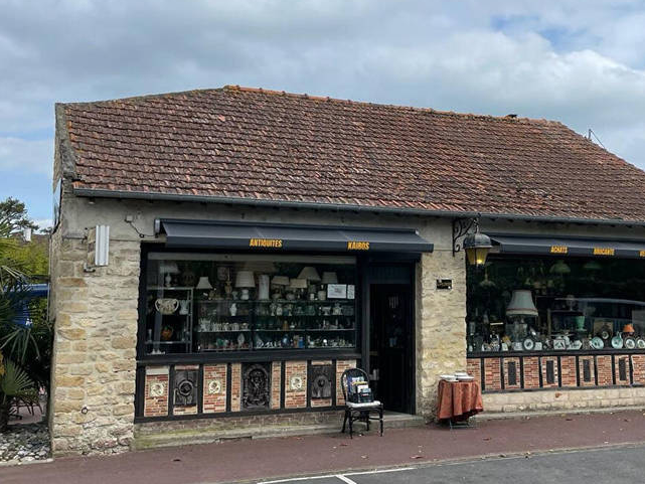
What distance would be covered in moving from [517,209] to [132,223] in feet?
19.6

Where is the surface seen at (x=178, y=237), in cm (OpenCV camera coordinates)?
(-188, -5, 1011)

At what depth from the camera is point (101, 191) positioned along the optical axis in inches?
390

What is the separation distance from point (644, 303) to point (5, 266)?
35.5 feet

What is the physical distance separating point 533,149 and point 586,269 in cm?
309

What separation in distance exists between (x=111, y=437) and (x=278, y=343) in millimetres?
2686

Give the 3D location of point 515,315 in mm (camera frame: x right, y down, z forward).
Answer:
(3381, 1287, 12845)

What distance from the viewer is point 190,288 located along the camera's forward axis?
11.2 metres

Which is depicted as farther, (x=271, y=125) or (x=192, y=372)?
(x=271, y=125)

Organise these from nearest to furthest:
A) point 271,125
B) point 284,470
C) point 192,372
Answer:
point 284,470, point 192,372, point 271,125

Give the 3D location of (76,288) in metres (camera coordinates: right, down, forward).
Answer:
(-3.16, 0.60, 10.08)

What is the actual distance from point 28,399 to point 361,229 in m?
5.46

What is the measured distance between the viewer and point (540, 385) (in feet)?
41.2

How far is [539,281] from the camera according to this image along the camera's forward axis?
42.9 feet

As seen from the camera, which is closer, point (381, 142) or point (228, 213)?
point (228, 213)

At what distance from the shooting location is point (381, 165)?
12.7 m

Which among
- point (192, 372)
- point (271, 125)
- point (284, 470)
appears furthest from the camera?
point (271, 125)

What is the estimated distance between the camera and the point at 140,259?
1070 centimetres

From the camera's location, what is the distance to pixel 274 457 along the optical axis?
380 inches

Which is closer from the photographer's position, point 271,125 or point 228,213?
point 228,213

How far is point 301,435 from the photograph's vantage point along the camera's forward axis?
11.1 metres

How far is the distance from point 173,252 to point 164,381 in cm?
185

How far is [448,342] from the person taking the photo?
466 inches
